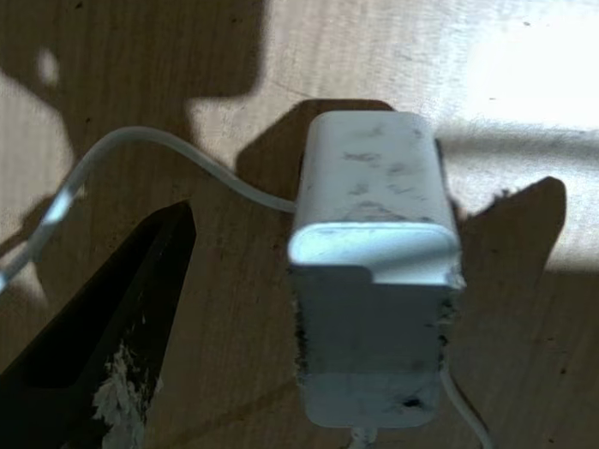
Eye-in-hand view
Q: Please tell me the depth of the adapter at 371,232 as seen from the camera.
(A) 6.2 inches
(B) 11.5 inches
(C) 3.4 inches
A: C
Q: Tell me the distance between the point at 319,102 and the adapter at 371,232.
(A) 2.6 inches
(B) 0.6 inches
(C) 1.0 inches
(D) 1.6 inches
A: A
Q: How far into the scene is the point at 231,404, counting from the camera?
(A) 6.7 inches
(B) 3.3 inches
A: A
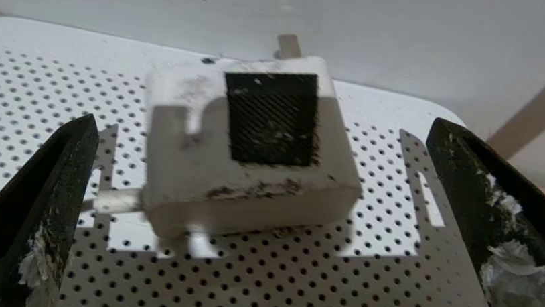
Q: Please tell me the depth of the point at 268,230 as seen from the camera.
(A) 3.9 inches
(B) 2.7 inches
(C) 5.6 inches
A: C
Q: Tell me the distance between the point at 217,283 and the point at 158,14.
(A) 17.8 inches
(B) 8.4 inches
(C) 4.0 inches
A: C
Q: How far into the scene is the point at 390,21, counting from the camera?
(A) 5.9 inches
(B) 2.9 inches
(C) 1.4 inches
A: A
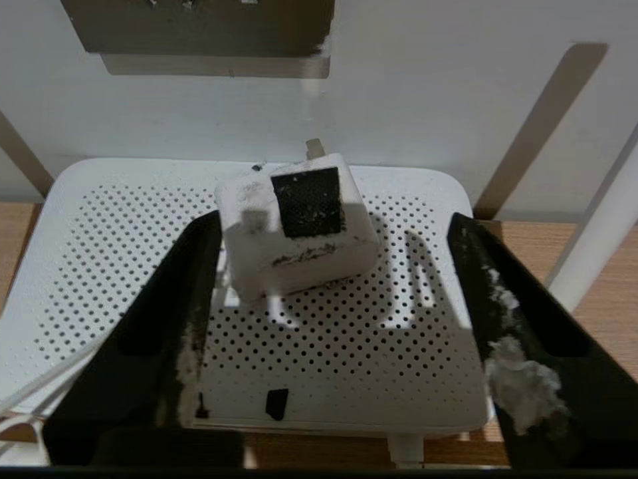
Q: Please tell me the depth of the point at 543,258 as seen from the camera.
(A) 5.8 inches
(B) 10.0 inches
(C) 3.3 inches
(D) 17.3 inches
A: B
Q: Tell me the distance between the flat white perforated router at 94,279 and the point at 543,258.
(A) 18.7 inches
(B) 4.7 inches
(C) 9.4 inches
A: C
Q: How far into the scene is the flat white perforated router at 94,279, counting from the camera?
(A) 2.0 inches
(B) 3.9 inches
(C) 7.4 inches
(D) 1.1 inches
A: C
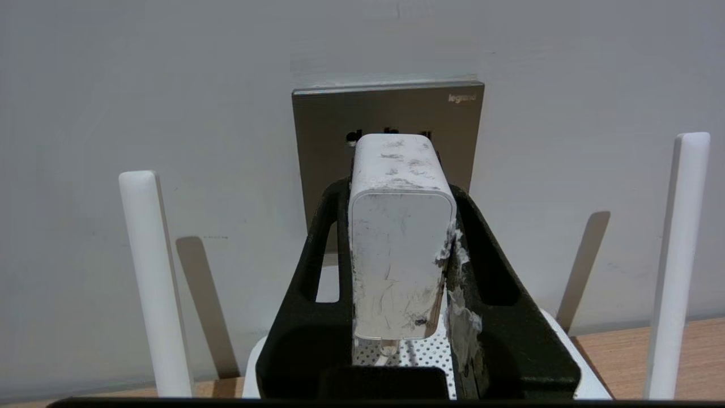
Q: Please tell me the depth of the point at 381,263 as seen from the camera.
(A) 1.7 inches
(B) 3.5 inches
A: B
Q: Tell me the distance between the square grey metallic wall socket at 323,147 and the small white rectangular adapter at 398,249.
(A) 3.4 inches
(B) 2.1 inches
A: A
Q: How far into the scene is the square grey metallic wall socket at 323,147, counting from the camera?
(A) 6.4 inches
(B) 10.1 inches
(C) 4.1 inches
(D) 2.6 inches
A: A
